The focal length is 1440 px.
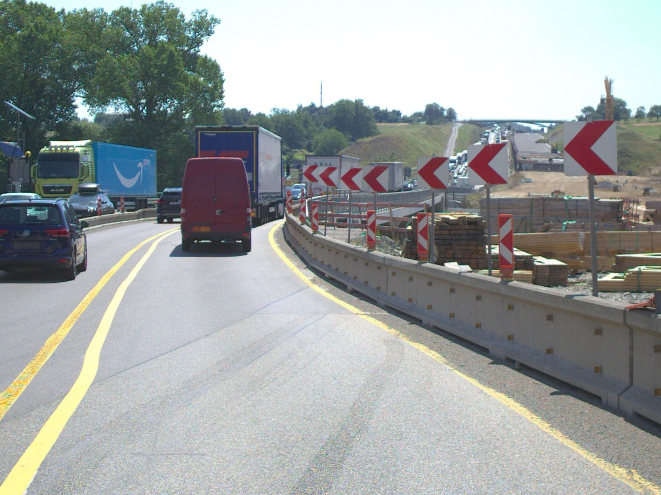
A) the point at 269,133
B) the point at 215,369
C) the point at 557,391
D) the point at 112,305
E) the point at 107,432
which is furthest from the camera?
the point at 269,133

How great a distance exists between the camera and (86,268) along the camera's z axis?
28.5 meters

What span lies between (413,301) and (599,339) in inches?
364

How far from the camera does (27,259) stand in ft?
90.8

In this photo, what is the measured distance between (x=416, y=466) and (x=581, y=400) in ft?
11.1

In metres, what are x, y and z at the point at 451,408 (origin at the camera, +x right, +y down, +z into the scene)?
(0.95, 1.26, 11.27)

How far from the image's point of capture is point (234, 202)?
38941 millimetres

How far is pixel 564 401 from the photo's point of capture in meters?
11.7

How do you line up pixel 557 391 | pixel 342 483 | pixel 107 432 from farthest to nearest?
pixel 557 391
pixel 107 432
pixel 342 483

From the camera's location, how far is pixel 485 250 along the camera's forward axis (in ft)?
113

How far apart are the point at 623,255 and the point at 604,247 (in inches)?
28.4

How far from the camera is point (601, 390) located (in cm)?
1175

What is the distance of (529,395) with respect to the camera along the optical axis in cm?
1208

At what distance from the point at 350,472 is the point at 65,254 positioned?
785 inches

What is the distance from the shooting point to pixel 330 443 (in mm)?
9710

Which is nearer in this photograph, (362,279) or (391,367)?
(391,367)

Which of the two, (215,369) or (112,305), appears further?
(112,305)

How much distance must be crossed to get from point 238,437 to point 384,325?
362 inches

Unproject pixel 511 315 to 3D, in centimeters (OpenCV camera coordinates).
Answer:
(192, 72, 1529)

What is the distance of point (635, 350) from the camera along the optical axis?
11231 mm

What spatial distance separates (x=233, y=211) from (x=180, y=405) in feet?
90.5

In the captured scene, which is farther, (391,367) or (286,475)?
(391,367)

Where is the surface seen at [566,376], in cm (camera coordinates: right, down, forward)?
(209, 114, 1280)
